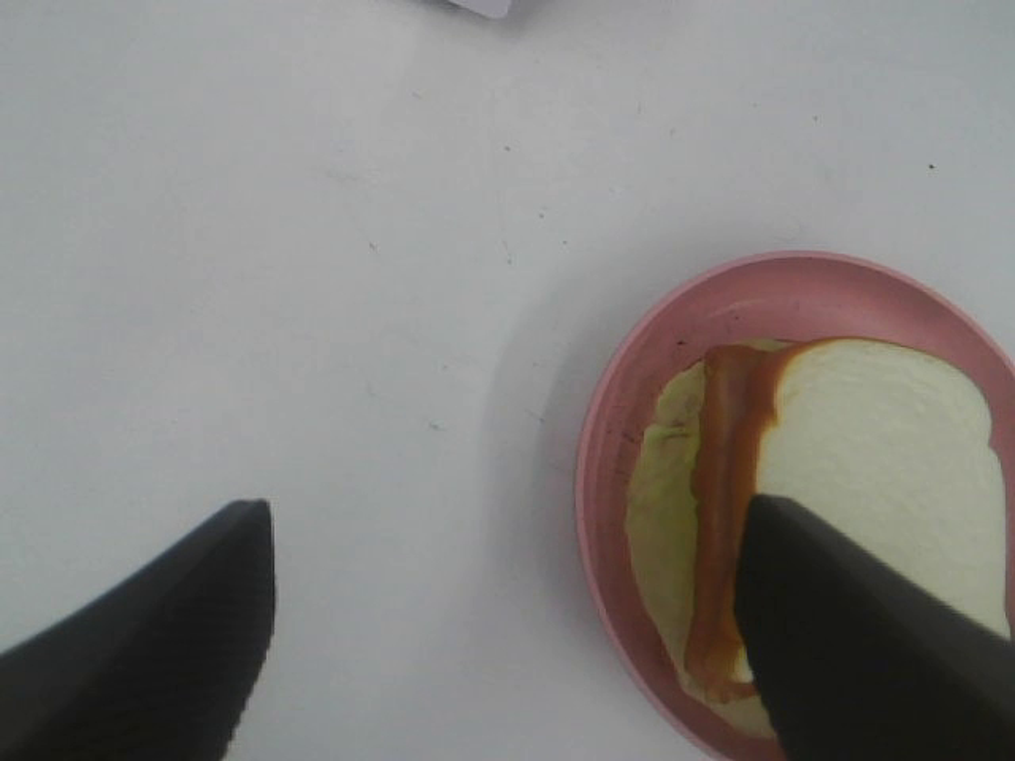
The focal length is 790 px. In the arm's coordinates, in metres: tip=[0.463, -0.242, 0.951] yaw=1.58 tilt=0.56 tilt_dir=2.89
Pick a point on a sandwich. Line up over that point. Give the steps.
Sandwich: at (873, 444)
Spot straight below the gripper: (414, 514)
Offset right in the picture: about 0.168 m
Offset up in the picture: about 0.027 m
Picture right, in the arm's axes = (cos(yaw), sin(yaw)) = (cos(1.58), sin(1.58)) = (-0.009, 1.000)
Picture up, in the arm's axes = (-sin(yaw), cos(yaw)) = (-1.000, -0.009)
Move = offset right * picture right + offset up * picture up = 0.168 * (-0.009, 1.000) + 0.027 * (-1.000, -0.009) = (-0.029, 0.168) m
Goal = tip + move = (0.463, -0.242) + (-0.029, 0.168) = (0.434, -0.074) m
Length of the move = sqrt((-0.029)^2 + 0.168^2) = 0.170 m
Lined up already (within 0.02 m)? 0.170 >= 0.02, so no
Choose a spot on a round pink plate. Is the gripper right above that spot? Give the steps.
Round pink plate: at (597, 460)
Spot straight below the gripper: (414, 514)
Offset right in the picture: about 0.071 m
Offset up in the picture: about 0.021 m
Picture right, in the arm's axes = (cos(yaw), sin(yaw)) = (cos(1.58), sin(1.58)) = (-0.009, 1.000)
Picture up, in the arm's axes = (-sin(yaw), cos(yaw)) = (-1.000, -0.009)
Move = offset right * picture right + offset up * picture up = 0.071 * (-0.009, 1.000) + 0.021 * (-1.000, -0.009) = (-0.022, 0.071) m
Goal = tip + move = (0.463, -0.242) + (-0.022, 0.071) = (0.441, -0.171) m
Length of the move = sqrt((-0.022)^2 + 0.071^2) = 0.074 m
Lined up (within 0.02 m)? 0.074 >= 0.02, so no
